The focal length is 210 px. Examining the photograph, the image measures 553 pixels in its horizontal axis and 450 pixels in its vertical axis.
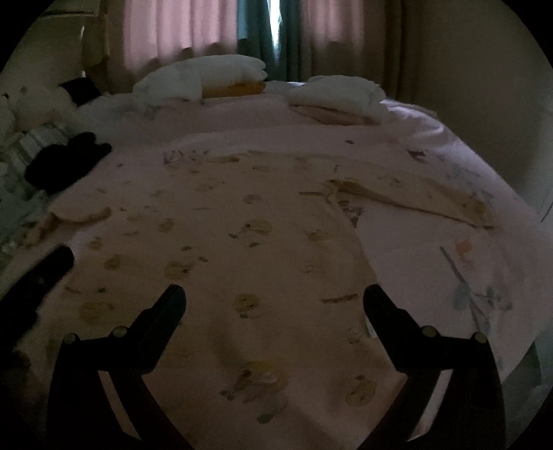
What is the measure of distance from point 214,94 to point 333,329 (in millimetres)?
805

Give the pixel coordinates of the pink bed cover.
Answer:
[467,263]

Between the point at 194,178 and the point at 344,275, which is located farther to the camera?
the point at 194,178

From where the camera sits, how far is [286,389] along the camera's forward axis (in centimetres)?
11.4

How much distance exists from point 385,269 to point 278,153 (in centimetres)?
30.8

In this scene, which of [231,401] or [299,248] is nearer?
[231,401]

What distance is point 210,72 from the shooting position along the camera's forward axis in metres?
0.613

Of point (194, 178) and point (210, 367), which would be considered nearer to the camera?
point (210, 367)

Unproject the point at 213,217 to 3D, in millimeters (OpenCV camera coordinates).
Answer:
(-80, -11, 265)

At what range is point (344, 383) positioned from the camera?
0.114 meters

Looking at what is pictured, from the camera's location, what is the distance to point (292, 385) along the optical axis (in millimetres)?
116

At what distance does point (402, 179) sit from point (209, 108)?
24.16 inches

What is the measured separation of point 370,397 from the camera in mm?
102

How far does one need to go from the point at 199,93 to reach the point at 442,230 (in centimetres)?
80.1

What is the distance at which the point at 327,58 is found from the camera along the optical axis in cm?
107.0

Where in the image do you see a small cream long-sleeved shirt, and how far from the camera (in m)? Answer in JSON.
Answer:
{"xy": [242, 242], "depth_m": 0.230}

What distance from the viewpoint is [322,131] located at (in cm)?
50.3

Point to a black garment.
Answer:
(66,159)

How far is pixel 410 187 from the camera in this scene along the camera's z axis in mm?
316

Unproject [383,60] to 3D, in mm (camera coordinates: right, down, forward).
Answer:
(783, -1205, 1042)
